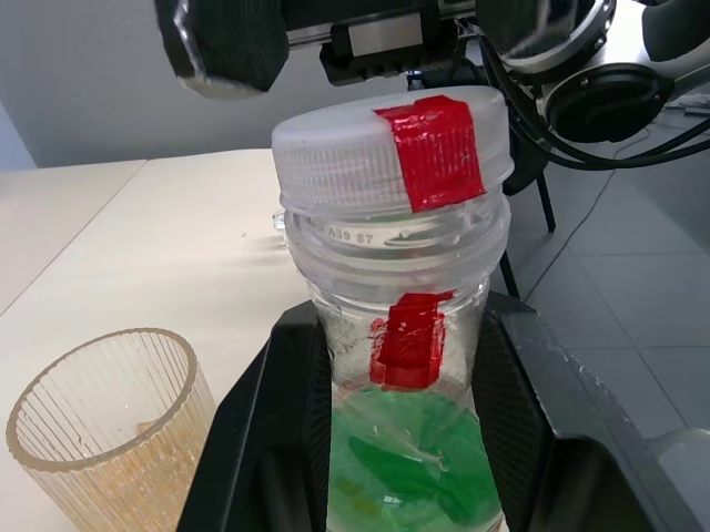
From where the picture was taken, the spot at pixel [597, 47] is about 9.7 in away.
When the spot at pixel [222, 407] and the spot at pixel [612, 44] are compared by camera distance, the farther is the spot at pixel [612, 44].
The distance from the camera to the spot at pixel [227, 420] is 2.5 in.
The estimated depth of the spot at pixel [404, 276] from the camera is 2.6 in.
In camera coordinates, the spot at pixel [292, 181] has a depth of 2.6 in.
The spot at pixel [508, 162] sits 2.6 in from the camera.
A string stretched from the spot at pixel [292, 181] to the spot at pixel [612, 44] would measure 10.4 in.
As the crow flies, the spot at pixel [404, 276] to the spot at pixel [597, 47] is 10.0 in.
